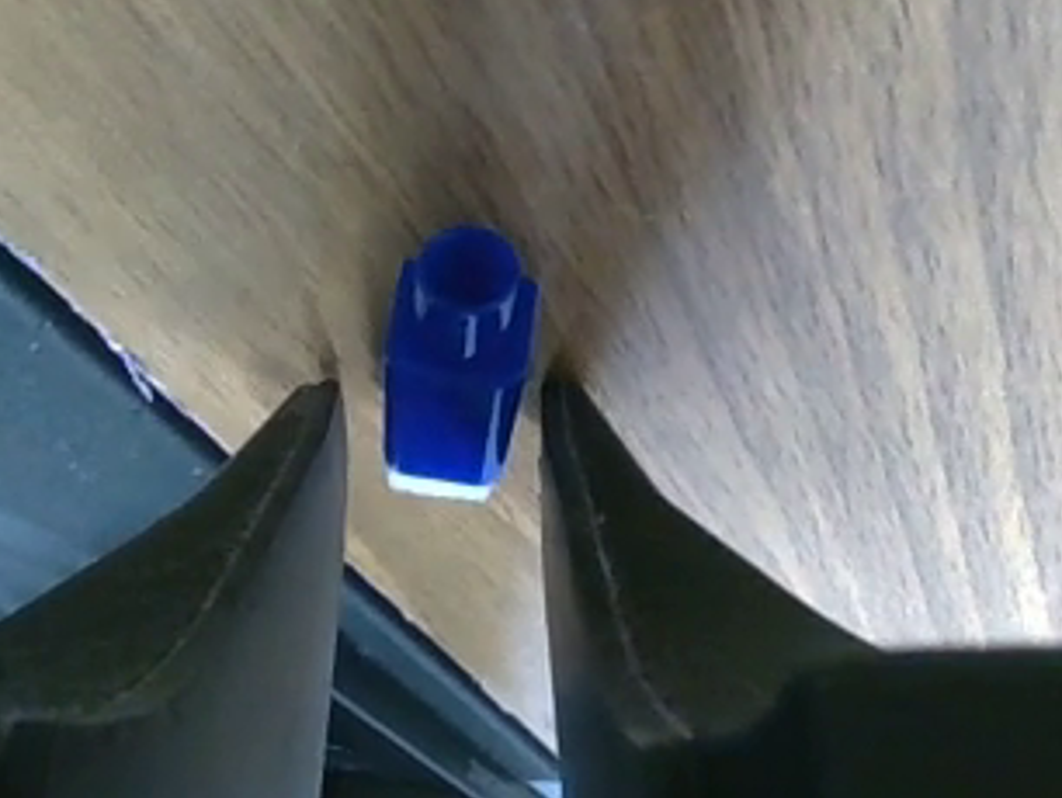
> What distance separates the blue cap at (466, 300) from the camera?
a: 0.04 meters
b: 0.07 meters
c: 0.02 meters
d: 0.12 meters
d
> Is the blue cap at (466, 300)'s width bigger than 0.032 meters?
a: No
b: Yes
a
